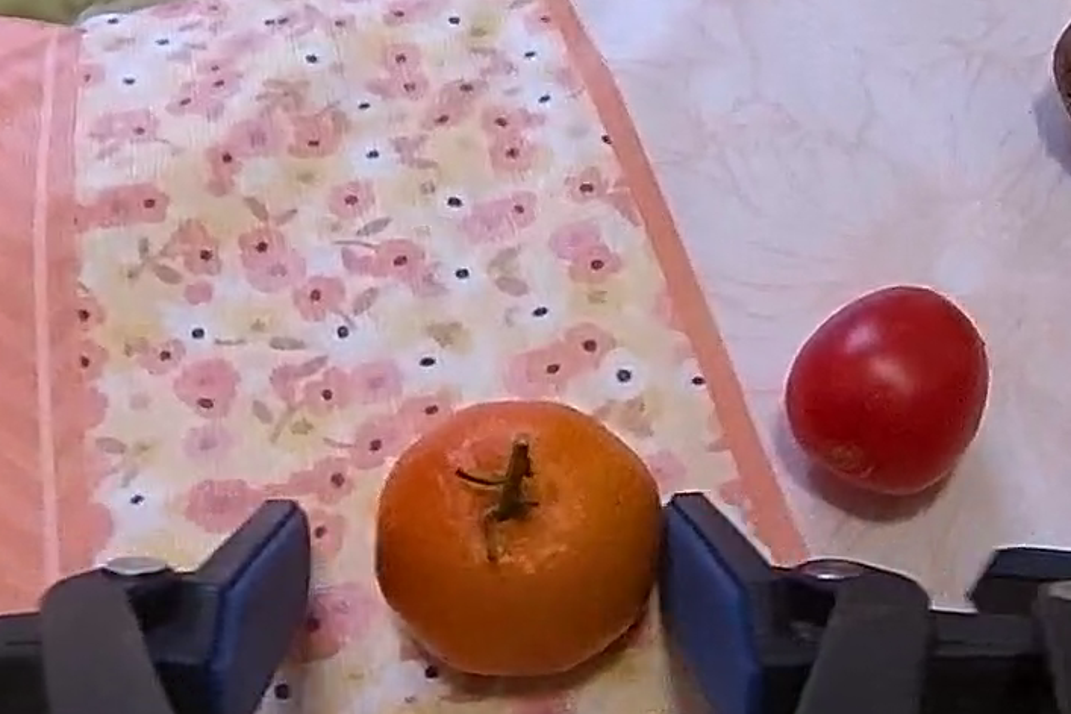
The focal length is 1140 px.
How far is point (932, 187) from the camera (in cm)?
20.8
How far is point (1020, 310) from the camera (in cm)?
19.0
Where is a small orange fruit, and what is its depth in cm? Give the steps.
Position in the image: (517, 520)
Opposite edges: (518, 402), (518, 676)
Size in the image = 676 - 402 = 274 px
True size ≈ 3.7 cm
Depth = focal length × true size / size in the image = 1140 × 3.7 / 274 = 15.4 cm
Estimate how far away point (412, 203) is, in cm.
21.1
